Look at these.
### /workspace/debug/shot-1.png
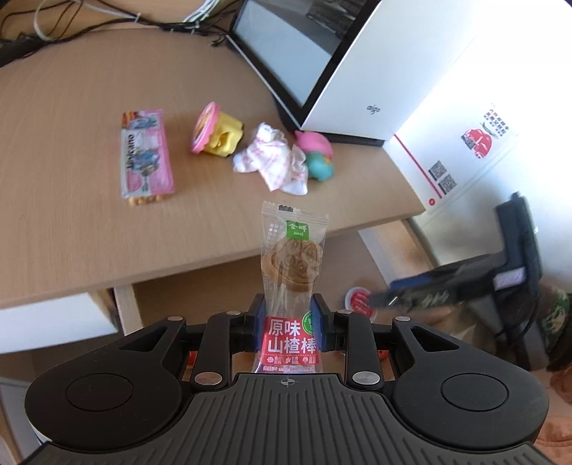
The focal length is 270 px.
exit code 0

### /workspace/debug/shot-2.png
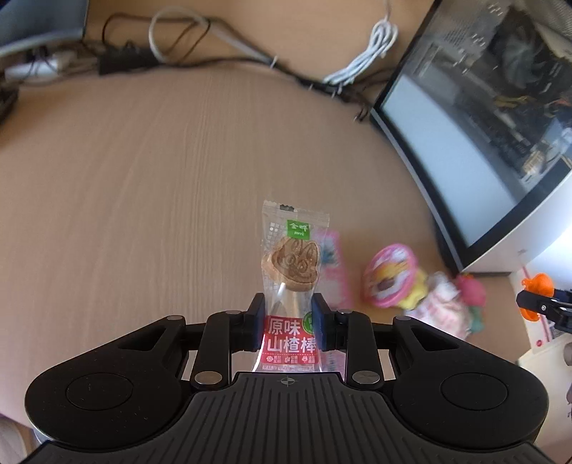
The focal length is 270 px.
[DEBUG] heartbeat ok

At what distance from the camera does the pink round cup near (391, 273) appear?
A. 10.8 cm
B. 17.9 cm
B
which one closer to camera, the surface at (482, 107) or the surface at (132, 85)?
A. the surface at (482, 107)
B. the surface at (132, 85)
A
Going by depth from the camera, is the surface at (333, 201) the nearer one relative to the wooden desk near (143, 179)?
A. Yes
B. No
B
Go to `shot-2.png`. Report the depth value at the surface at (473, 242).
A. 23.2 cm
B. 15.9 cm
A
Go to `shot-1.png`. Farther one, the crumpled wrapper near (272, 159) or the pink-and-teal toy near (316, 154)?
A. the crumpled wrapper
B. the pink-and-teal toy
B
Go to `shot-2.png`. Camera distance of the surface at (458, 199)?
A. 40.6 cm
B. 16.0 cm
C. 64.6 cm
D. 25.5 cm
D
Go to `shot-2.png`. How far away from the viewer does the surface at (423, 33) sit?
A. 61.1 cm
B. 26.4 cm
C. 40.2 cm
B
